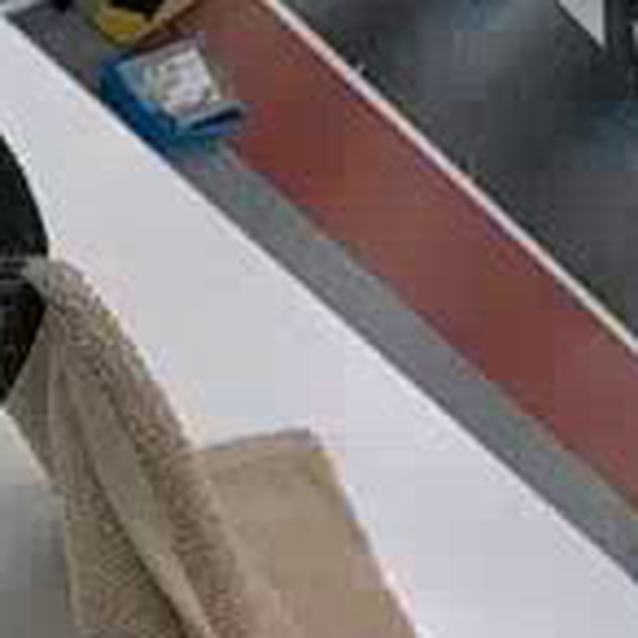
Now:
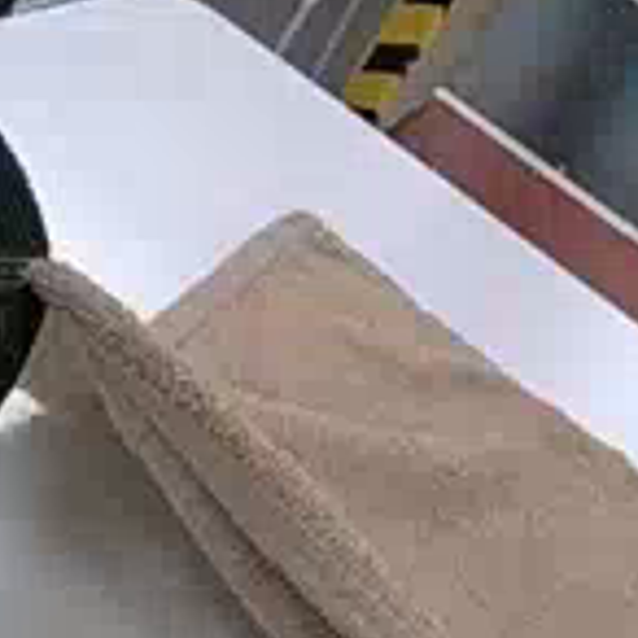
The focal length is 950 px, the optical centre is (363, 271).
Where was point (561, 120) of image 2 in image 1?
[368, 20]
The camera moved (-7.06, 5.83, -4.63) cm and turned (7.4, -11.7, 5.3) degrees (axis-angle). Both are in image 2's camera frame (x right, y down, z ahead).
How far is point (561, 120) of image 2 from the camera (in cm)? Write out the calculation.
Match in image 1: (368, 20)
Lens distortion: small
Without the rotation = (368, 20) rotated by (-7.4, 11.7, -5.3) degrees = (545, 136)
Shift in x = 545 - 561 = -16 px
Pixels from centre = 545 - 363 = 182 px
Depth = (focal length * move right - pixels from centre * move ahead) / shift = (950 * (-7.06) - 182 * (-4.63)) / (-16) = (-6707 - (-842.66)) / (-16) = -5864.34 / (-16) = 366.5 cm
